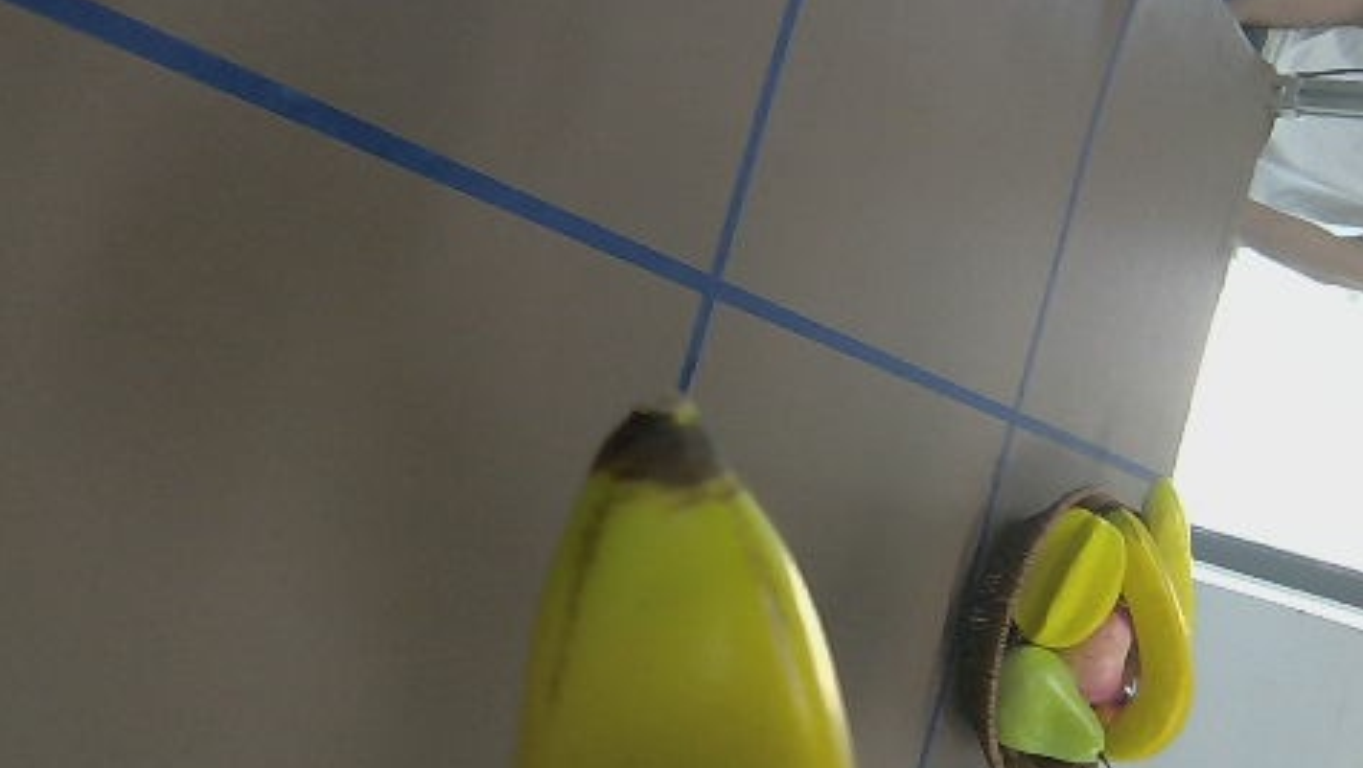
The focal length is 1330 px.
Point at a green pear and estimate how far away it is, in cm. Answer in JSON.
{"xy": [1042, 717], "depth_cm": 96.5}
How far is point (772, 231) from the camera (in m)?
0.688
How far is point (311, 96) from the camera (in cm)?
46.3
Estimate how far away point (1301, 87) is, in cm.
127.0
